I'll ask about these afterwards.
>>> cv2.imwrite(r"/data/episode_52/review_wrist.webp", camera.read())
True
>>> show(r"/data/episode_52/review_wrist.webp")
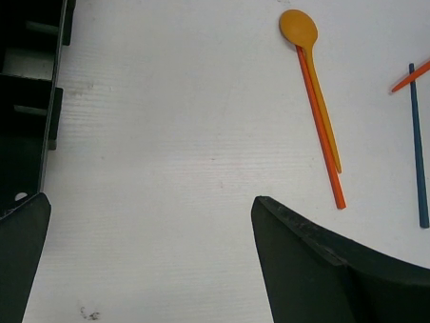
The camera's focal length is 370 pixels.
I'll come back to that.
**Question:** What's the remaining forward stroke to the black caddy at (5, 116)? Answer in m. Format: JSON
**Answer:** {"estimate_m": 0.130}

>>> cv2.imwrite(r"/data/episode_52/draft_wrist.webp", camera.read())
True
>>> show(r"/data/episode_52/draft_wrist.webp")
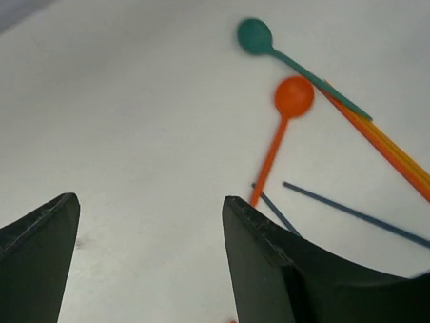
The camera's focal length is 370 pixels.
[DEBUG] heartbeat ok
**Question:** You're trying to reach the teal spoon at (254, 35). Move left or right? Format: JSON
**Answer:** {"estimate": "right"}

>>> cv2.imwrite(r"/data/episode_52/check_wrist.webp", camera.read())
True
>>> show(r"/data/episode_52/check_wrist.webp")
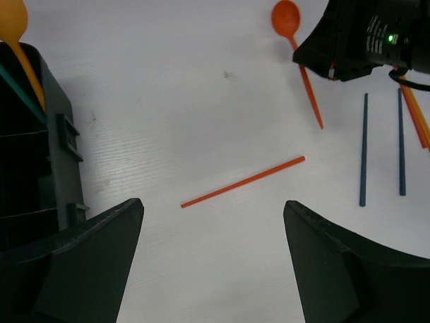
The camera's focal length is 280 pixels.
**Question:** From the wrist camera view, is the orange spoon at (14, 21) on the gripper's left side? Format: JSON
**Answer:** {"estimate": true}

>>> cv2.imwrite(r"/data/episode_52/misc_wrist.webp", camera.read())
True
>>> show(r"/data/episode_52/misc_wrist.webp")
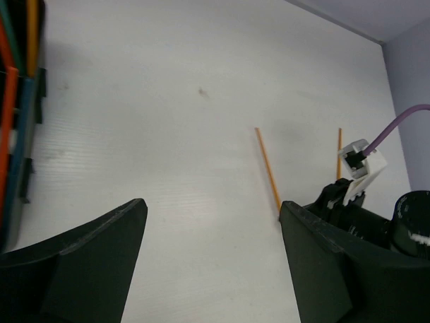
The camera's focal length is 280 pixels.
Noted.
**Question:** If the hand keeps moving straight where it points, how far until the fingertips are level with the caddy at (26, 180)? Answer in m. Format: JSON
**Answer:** {"estimate_m": 0.067}

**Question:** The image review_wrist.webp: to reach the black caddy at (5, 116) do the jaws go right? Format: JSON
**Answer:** {"estimate": false}

